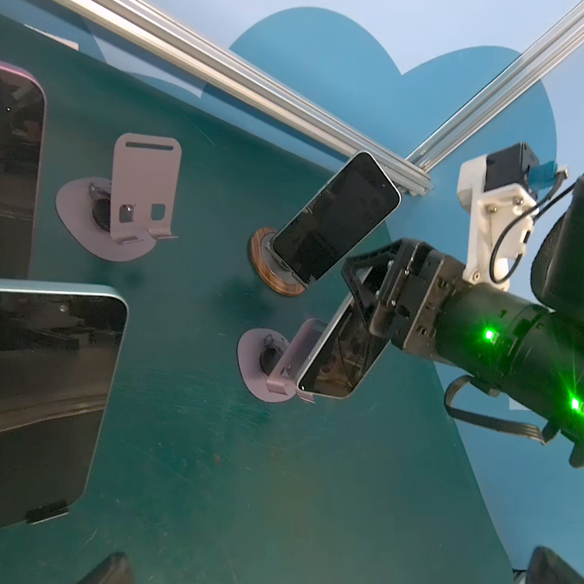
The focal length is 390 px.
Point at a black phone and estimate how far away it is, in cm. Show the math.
Pixel: (356, 201)
Opposite edges: (288, 267), (384, 172)
Apparent size = √((384 - 288)² + (267 - 172)²) = 135 px
Physical size ≈ 14.2 cm
Distance from the camera = focal length × physical size / apparent size = 390 × 14.2 / 135 = 41.0 cm
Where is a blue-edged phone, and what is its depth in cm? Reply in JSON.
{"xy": [18, 342], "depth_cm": 16.0}
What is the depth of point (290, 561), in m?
0.366
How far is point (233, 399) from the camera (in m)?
0.387
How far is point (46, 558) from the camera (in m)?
0.250
